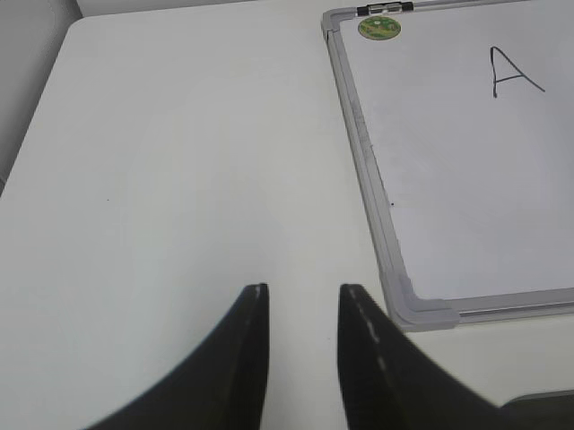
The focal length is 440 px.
How far does the camera sit from the spot at pixel (x=278, y=280)? (in inches) Round it.
15
How far does the camera sit from the spot at pixel (x=347, y=384)? (in inches) Round it.
4
How far does the camera sit from the spot at pixel (x=236, y=21)? (in inches) Round it.
25
